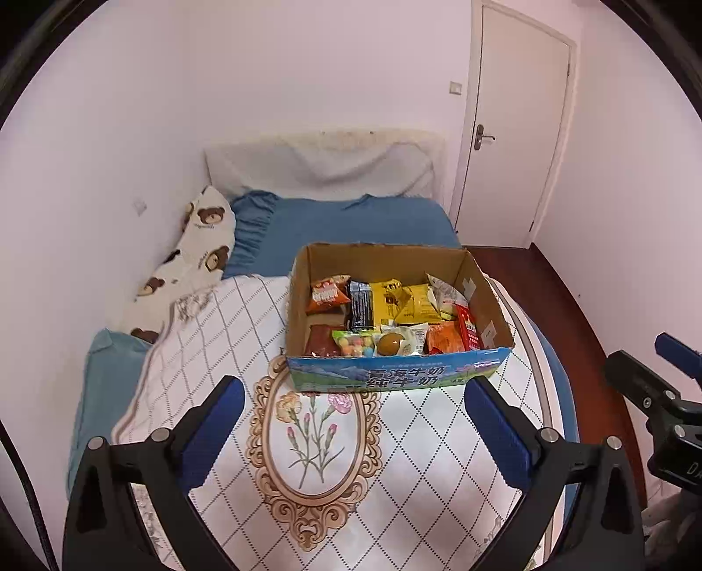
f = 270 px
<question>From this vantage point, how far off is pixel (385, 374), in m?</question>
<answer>0.358 m</answer>
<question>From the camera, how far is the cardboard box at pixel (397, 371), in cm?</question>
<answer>35.4 cm</answer>
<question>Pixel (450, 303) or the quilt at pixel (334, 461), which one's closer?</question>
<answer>the quilt at pixel (334, 461)</answer>
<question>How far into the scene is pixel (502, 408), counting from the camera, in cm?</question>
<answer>8.0 cm</answer>
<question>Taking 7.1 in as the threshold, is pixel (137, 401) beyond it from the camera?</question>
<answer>yep</answer>
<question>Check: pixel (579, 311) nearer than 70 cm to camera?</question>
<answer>nope</answer>
